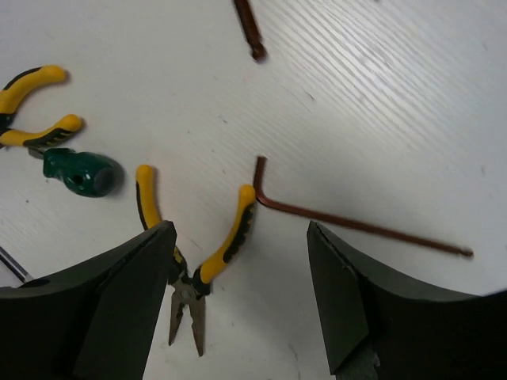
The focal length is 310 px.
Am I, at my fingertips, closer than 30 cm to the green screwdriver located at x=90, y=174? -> yes
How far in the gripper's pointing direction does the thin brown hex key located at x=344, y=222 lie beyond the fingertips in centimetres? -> 4 cm
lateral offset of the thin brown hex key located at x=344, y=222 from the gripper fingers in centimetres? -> right by 7 cm
